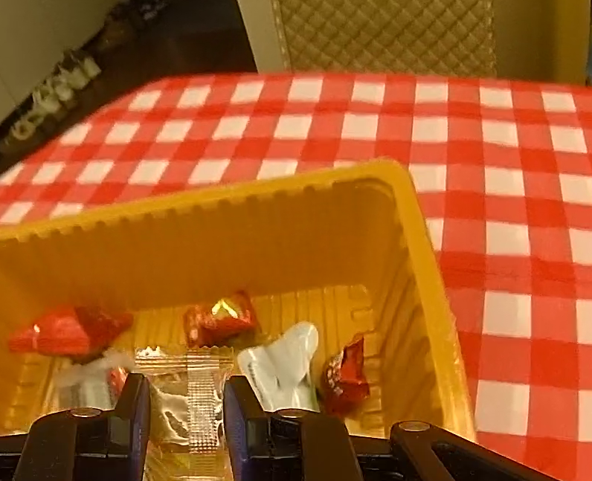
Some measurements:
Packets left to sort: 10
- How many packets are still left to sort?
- 10 packets
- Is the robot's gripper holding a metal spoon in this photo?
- No, it isn't
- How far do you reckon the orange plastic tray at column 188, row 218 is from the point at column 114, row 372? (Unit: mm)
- 92mm.
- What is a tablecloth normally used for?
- It is used to cover and protect a table, often for decoration too.
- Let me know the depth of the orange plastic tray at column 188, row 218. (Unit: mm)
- 299mm.
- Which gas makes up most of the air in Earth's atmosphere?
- Nitrogen
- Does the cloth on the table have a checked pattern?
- Yes, it does
